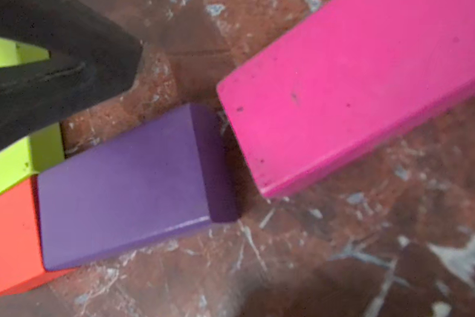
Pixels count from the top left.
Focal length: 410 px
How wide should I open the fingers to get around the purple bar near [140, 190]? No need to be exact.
Approximately 3 cm.

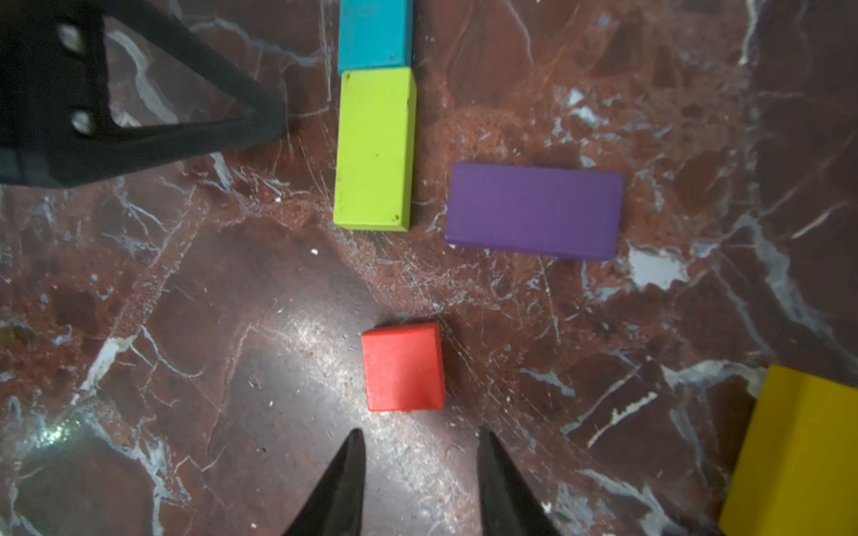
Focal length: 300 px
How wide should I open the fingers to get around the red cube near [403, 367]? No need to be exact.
Approximately 3 cm.

